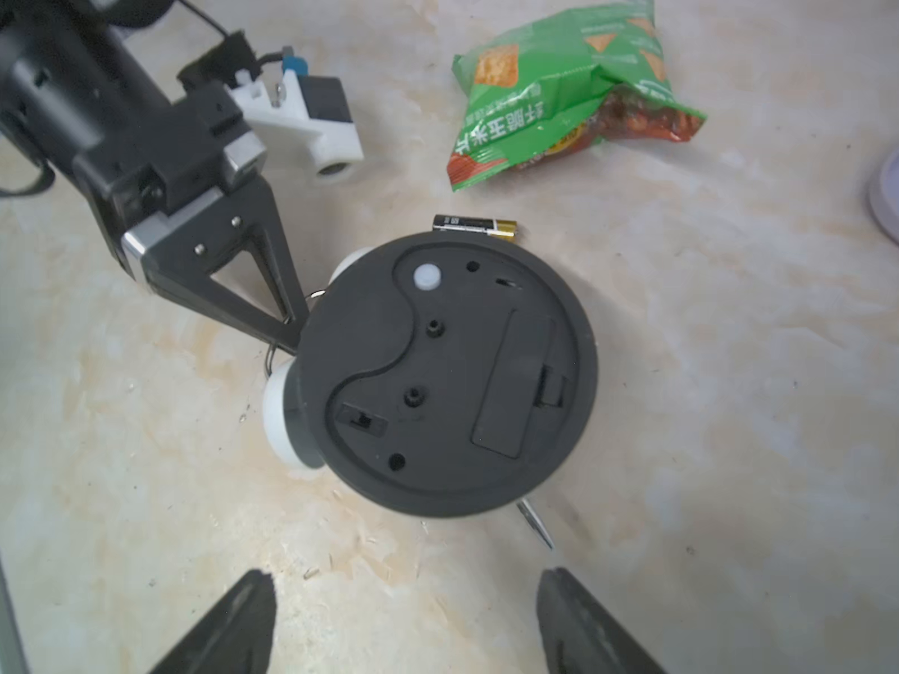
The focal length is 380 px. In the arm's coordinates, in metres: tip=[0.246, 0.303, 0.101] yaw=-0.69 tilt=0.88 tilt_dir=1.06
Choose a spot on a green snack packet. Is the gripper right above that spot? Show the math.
Green snack packet: at (566, 85)
Where the gripper would land: (445, 555)
Offset right in the picture ≈ 0.070 m
Offset up in the picture ≈ 0.192 m
Picture right, in the arm's axes = (cos(yaw), sin(yaw)) = (cos(-0.69), sin(-0.69)) = (0.771, -0.637)
Picture up, in the arm's axes = (-sin(yaw), cos(yaw)) = (0.637, 0.771)
Move = offset right * picture right + offset up * picture up = 0.070 * (0.771, -0.637) + 0.192 * (0.637, 0.771) = (0.176, 0.103) m
New position = tip + move = (0.246, 0.303) + (0.176, 0.103) = (0.422, 0.406) m
Length of the move = sqrt(0.176^2 + 0.103^2) = 0.204 m
Lined up (within 0.02 m)? 0.204 >= 0.02, so no
